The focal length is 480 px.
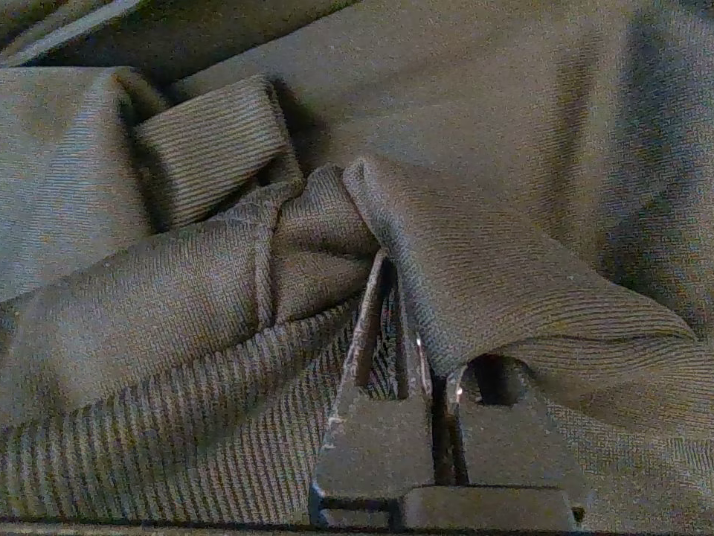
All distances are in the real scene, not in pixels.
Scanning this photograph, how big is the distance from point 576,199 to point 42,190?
0.169 meters

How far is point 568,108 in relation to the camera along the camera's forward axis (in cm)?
14.3

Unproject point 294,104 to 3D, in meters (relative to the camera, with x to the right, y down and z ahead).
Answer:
(-0.020, -0.053, 0.158)

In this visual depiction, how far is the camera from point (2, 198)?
16.1cm

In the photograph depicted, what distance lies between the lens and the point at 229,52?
6.47 inches

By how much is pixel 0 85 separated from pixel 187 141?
0.068m

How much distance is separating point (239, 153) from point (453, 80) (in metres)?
0.071

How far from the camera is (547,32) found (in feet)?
0.472

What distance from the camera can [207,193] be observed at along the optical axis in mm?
156

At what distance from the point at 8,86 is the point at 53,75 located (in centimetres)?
1.5

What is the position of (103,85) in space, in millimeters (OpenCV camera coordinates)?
(-80, -58, 155)

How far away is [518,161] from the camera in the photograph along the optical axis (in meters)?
0.146

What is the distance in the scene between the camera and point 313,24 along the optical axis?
154mm

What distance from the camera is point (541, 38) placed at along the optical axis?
0.472 feet

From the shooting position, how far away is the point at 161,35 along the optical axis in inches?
6.37

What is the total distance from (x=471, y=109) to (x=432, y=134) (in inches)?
0.55

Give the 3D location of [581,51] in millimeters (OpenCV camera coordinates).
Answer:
(68, -66, 142)
